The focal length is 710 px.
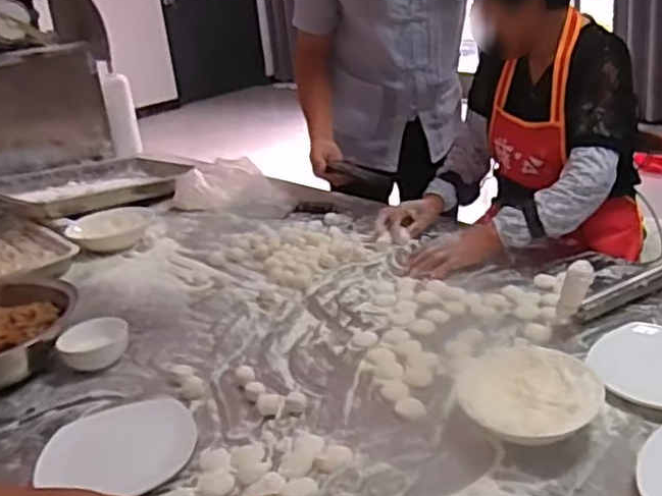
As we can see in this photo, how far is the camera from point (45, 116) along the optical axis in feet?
6.041

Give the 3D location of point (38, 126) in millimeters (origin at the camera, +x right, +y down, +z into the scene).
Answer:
(-706, -303, 1841)

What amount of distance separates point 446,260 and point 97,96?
1107 mm

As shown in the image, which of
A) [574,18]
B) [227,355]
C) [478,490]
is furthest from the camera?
[574,18]

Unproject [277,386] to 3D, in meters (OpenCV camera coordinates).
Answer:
(-0.065, 0.183, 0.983)

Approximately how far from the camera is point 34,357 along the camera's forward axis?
1.103 m

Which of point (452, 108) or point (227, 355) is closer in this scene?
point (227, 355)

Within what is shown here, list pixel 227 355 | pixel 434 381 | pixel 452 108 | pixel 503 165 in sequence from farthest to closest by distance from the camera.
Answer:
1. pixel 452 108
2. pixel 503 165
3. pixel 227 355
4. pixel 434 381

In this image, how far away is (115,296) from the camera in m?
1.320

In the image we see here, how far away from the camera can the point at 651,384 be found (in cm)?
88.1

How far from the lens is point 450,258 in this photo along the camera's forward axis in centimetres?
121.8

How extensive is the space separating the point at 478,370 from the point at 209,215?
87.2 cm

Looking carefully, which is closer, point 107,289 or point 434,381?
point 434,381

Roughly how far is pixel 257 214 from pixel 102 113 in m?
0.617

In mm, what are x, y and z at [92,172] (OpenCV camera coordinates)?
(-588, -195, 1876)

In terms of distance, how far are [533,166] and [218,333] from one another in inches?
25.78

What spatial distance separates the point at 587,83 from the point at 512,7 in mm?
197

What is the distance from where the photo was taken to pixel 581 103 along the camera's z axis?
1201 millimetres

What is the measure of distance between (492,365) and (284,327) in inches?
14.58

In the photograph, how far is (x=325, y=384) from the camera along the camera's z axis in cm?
100.6

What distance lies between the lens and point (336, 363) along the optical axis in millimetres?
1043

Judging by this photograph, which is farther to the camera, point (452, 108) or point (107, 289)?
point (452, 108)

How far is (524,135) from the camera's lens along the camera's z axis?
4.381 feet
